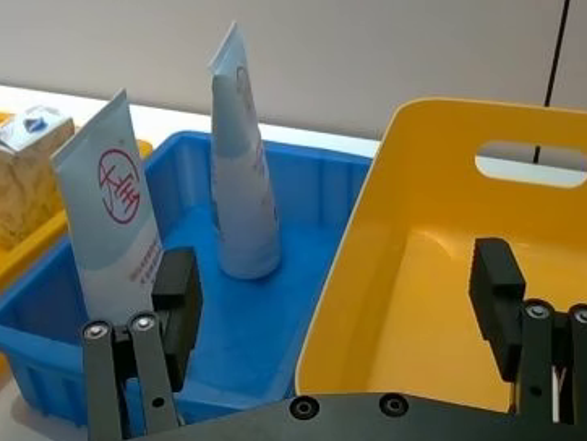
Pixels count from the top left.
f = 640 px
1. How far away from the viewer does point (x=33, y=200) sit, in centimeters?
44.1 centimeters
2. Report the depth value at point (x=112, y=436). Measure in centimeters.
13.0 centimeters
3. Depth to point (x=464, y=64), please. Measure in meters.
0.523 meters
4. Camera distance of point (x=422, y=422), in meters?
0.118 meters
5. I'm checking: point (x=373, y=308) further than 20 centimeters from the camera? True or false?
true
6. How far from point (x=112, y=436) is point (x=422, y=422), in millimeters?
61 millimeters
